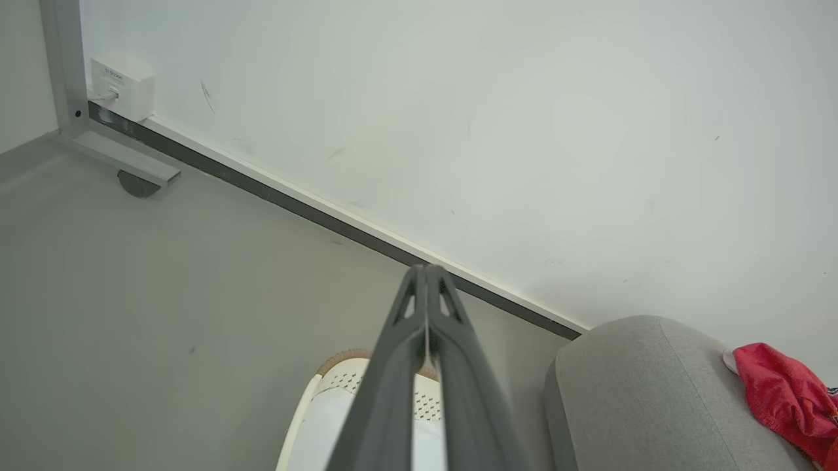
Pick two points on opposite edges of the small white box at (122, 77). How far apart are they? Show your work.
Actual size ≈ 10.9 cm
Edge pixels: (122, 55), (122, 116)
Size in the image = 116 − 55 = 61 px
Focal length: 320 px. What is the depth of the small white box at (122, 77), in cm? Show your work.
Depth = focal length × actual size / size in the image = 320 × 10.9 / 61 = 57.2 cm
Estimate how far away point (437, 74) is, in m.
0.554
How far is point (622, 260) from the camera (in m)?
0.767
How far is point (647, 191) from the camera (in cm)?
65.3
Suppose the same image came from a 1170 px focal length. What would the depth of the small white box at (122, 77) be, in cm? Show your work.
Depth = focal length × actual size / size in the image = 1170 × 10.9 / 61 = 209.1 cm
